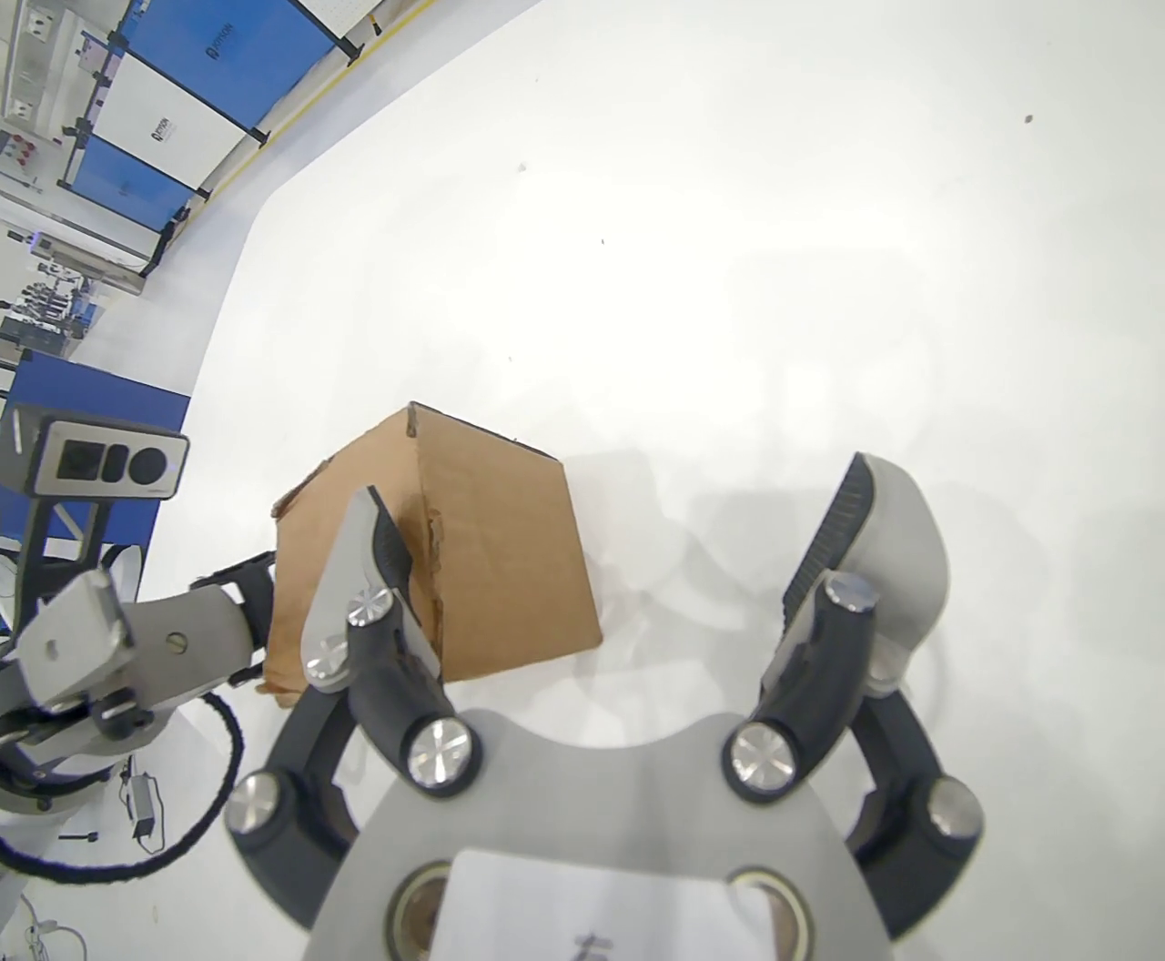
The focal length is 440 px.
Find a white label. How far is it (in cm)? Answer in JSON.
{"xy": [503, 909], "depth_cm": 4.4}
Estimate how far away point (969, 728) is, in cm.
11.2
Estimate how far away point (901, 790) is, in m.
0.068
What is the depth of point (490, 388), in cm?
23.9
